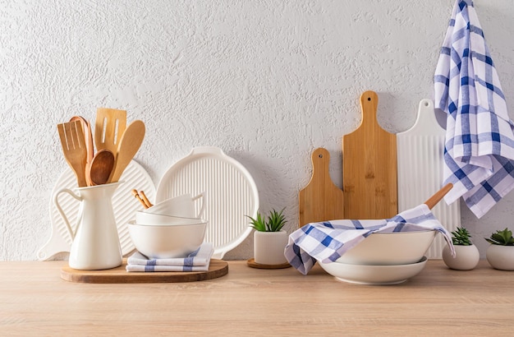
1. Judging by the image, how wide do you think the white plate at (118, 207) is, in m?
around 0.25 m
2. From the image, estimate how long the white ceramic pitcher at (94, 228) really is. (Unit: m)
around 0.18 m
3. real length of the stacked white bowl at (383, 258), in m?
around 0.21 m
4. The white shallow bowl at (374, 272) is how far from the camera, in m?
around 1.44 m
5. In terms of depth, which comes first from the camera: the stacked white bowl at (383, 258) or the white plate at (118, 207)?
the stacked white bowl
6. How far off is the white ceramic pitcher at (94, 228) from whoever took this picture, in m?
around 1.54 m
